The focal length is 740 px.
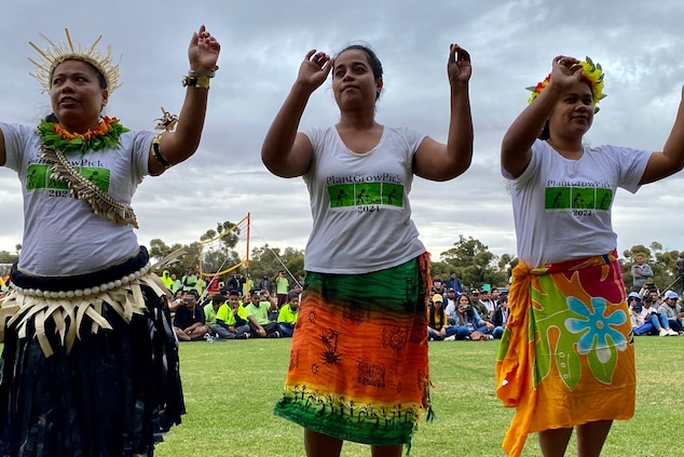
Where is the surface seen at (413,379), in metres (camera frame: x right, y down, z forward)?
(0.34, 0.72, 3.47)

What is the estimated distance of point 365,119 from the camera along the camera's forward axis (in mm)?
3652

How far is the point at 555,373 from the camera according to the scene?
3.68m

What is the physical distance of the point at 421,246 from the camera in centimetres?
356

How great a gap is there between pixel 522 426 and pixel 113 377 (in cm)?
202

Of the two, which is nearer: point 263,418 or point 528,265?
point 528,265

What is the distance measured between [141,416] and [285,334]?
592 inches

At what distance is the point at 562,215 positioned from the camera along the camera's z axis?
3.73m

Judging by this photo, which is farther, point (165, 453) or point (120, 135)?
point (165, 453)

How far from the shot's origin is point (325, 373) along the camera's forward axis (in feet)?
11.1

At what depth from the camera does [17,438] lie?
317cm

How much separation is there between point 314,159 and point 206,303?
587 inches

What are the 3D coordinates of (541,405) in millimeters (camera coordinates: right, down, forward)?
(1012, 899, 3699)

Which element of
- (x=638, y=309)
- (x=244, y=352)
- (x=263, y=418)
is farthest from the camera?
(x=638, y=309)

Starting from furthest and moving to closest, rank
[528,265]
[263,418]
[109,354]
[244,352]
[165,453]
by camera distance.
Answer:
1. [244,352]
2. [263,418]
3. [165,453]
4. [528,265]
5. [109,354]

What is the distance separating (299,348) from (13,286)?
4.32 ft

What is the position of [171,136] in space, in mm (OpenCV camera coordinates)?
(-758, -406, 3295)

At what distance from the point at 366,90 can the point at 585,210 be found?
4.18ft

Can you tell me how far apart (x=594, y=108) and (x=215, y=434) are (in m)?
3.38

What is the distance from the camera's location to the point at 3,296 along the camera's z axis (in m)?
3.46

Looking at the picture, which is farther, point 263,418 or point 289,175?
point 263,418

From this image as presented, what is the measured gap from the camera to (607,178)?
3840mm

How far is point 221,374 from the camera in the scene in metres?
9.32
